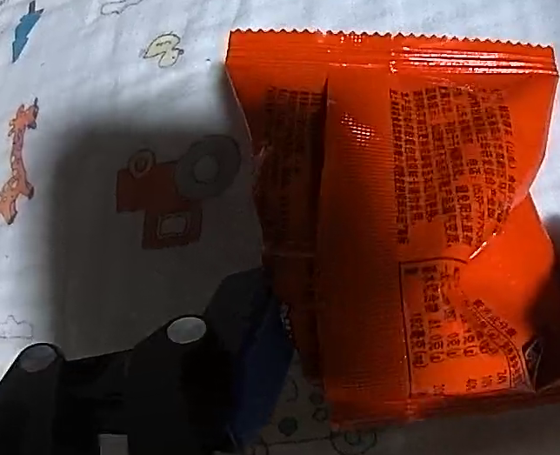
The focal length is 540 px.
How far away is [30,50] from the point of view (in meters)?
0.215

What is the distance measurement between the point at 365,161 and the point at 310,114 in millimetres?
20

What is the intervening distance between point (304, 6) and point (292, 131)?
66 mm

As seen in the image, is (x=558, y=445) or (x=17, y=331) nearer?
(x=558, y=445)

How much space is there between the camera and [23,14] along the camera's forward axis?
22.8cm

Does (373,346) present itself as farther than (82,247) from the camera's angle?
No

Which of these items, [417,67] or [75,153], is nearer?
[417,67]

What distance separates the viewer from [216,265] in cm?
14.9

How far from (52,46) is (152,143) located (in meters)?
0.084

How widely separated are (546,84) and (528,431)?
0.275 ft

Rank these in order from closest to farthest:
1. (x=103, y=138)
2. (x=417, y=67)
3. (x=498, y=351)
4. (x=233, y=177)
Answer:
(x=498, y=351) < (x=417, y=67) < (x=233, y=177) < (x=103, y=138)

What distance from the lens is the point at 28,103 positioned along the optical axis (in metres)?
0.203

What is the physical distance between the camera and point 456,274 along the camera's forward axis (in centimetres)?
9.7

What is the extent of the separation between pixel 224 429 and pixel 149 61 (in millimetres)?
141

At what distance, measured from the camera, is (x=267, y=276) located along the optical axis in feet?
0.349

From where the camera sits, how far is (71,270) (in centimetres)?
16.9

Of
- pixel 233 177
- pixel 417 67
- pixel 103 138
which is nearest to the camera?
pixel 417 67

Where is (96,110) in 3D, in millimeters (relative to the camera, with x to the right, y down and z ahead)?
(-68, -37, 185)

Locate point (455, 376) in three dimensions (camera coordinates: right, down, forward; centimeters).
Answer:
(3.0, 2.8, 9.2)

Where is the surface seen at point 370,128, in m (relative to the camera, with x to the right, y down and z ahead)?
(0.020, -0.021, 0.113)

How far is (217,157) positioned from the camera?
0.522 feet

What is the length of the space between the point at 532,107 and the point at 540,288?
43 mm

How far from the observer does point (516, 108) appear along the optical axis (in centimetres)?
11.1
